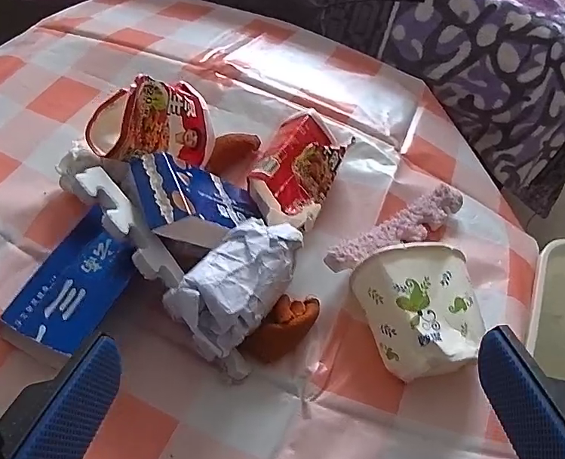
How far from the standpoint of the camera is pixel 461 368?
276 mm

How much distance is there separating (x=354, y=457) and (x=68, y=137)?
0.334 m

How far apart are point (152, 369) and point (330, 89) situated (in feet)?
1.049

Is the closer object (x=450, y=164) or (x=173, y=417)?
(x=173, y=417)

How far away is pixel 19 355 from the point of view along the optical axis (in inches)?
9.71

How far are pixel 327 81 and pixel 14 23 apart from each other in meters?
0.707

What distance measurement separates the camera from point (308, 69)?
18.46 inches

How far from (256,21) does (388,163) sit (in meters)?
0.281

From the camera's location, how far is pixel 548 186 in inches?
21.87

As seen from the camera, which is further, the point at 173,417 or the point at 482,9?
the point at 482,9

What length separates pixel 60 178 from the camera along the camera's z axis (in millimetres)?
320

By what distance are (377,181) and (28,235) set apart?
0.273 m

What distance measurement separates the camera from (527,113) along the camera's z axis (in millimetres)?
492

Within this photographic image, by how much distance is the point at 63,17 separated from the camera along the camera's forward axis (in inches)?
19.76

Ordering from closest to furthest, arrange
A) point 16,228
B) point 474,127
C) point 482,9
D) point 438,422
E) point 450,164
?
point 438,422
point 16,228
point 450,164
point 482,9
point 474,127

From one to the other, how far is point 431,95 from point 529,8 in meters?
0.207

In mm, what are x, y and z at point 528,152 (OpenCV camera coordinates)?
(301, -93, 508)

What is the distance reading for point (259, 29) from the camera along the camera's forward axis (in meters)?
0.522

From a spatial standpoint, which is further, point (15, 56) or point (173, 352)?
point (15, 56)

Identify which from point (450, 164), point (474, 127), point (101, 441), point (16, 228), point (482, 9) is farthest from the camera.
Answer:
point (474, 127)

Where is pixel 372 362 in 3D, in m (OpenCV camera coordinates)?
(0.055, 0.083, 0.278)

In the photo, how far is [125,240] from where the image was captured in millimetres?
252

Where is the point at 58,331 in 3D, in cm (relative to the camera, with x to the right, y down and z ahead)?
(-12.1, 5.6, 22.7)
